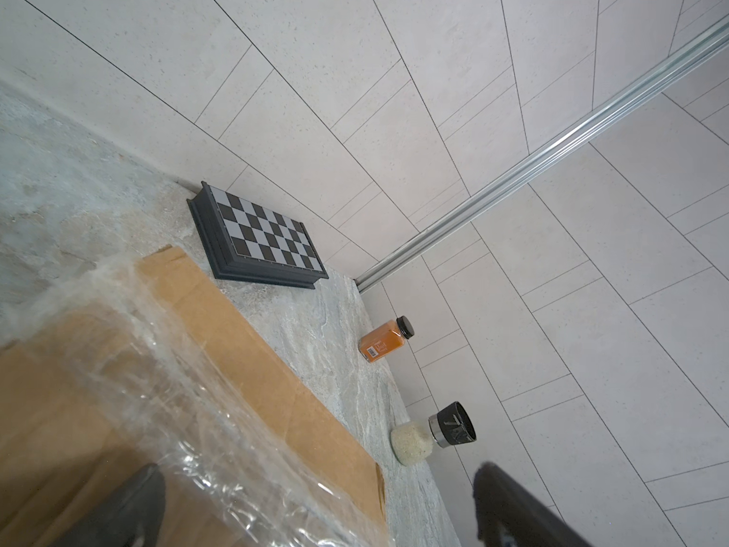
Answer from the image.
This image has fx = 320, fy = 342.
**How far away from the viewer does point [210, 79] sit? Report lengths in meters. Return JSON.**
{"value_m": 0.391}

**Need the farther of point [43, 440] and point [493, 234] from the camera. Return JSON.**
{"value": "point [493, 234]"}

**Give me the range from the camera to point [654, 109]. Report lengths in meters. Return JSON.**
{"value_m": 0.705}

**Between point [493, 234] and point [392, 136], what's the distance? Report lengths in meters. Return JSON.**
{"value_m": 0.349}

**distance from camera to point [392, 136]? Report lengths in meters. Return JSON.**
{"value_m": 0.579}

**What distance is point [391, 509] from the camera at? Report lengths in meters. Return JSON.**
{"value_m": 0.464}

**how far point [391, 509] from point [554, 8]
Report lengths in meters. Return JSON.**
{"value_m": 0.705}

